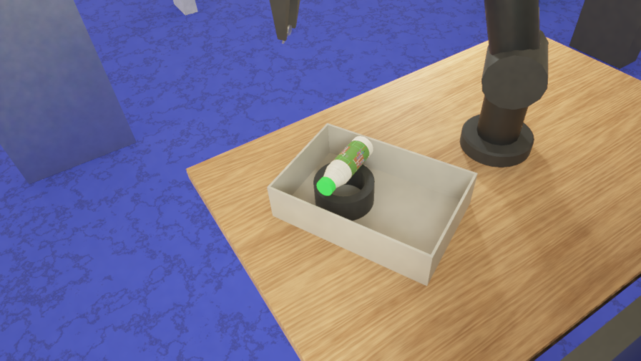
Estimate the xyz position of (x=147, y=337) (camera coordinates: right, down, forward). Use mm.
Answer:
(-644, 582, 1720)

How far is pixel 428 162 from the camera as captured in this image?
0.826m

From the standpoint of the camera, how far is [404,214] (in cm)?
82.5

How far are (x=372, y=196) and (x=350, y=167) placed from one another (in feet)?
0.228

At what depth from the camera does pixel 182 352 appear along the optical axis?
5.472ft

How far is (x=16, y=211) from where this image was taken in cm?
222.4

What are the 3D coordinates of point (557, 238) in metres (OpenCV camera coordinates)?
(0.397, 0.096, 0.773)

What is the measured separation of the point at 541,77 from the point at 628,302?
1.370 m

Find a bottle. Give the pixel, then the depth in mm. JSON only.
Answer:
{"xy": [345, 165], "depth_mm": 790}

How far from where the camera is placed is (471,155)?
911mm

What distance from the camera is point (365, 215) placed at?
829 mm

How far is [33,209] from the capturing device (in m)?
2.228

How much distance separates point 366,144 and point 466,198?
198 mm

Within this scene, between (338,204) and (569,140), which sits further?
(569,140)

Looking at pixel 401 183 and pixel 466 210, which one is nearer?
pixel 466 210

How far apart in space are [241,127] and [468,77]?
5.470ft

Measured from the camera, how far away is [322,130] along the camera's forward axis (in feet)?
2.935

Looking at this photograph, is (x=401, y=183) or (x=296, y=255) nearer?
(x=296, y=255)
